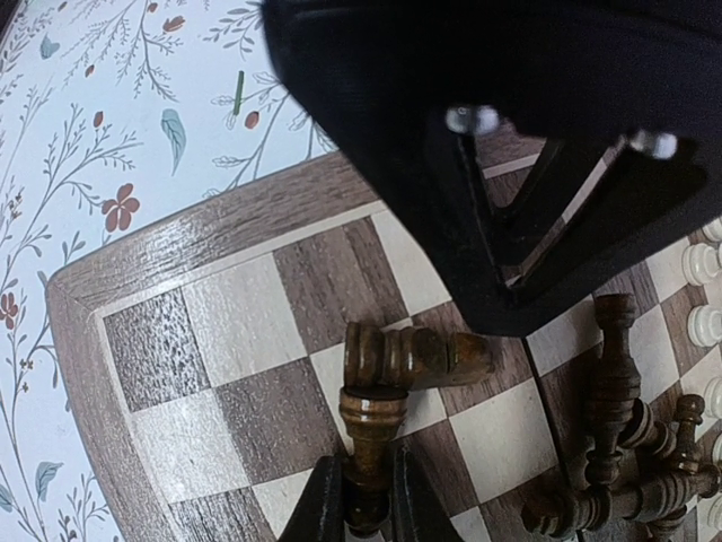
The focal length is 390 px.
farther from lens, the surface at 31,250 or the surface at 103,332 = The surface at 31,250.
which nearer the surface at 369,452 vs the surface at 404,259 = The surface at 369,452.
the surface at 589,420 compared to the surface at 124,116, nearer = The surface at 589,420.
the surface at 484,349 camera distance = 3.7 in.
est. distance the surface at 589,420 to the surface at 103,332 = 5.9 in.
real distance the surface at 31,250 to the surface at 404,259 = 6.3 in.
